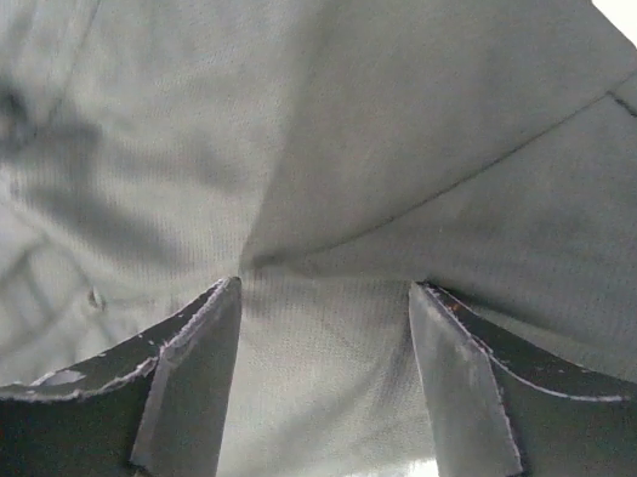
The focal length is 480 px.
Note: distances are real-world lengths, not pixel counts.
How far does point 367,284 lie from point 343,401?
1.79 inches

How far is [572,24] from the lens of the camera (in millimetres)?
122

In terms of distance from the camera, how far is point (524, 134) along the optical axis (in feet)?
0.44

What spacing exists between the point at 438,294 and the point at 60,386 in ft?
0.29

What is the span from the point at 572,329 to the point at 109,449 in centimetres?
12.4

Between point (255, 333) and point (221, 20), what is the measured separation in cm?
10.7

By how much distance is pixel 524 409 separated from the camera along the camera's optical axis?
65 mm

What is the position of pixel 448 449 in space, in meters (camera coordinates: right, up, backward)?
(0.030, -0.048, -0.108)

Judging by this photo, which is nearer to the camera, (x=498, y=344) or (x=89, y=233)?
(x=498, y=344)

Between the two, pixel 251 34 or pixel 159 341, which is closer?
pixel 159 341

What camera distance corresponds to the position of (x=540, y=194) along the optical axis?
135 mm

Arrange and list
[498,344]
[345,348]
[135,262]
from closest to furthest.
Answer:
[498,344] < [345,348] < [135,262]

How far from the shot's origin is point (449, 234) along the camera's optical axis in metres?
0.15

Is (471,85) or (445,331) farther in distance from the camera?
(471,85)

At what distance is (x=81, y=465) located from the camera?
0.06 meters

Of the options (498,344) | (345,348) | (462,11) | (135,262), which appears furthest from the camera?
(135,262)

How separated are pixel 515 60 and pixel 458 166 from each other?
0.03m

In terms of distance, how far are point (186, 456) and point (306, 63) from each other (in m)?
0.11

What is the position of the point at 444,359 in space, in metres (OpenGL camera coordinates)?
(0.029, -0.028, -0.110)

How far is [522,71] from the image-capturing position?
0.426 feet

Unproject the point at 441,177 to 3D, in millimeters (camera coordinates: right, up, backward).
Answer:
(37, 18, -143)

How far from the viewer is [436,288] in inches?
5.26

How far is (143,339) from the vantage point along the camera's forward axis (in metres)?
0.10
